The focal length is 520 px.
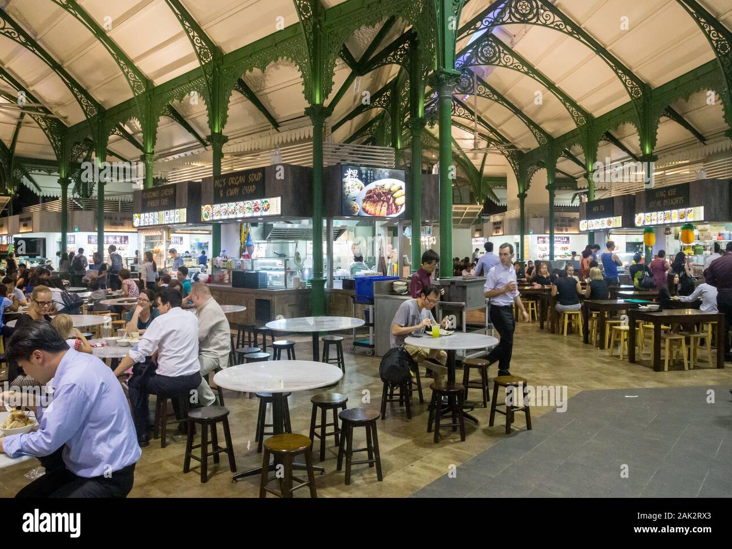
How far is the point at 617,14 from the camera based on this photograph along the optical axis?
38.9 ft

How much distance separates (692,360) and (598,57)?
9.28 m

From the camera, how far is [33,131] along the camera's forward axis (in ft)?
64.9

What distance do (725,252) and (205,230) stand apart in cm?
1557

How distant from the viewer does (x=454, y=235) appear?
2406 cm

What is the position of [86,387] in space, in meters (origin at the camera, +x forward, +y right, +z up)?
(2.34, -1.26, -0.51)

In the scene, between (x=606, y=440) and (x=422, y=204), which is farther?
(x=422, y=204)

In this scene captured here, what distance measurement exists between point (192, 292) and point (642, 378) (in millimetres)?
5941

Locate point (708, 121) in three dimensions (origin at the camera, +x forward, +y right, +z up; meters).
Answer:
(14.26, 9.44, 4.22)

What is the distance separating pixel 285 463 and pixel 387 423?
7.17 feet

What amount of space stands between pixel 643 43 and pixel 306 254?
9905 mm

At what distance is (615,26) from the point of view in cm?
1226

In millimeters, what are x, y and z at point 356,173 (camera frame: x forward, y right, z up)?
(10993, -195, 2141)

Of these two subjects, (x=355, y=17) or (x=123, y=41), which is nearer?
(x=355, y=17)

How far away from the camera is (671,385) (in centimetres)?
667

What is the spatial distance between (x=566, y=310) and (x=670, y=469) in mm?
6729

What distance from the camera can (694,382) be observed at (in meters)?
6.87

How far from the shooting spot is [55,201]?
2135 cm

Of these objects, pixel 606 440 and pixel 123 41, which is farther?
pixel 123 41

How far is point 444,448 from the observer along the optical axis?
14.9 feet

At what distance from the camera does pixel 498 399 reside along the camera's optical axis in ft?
20.3
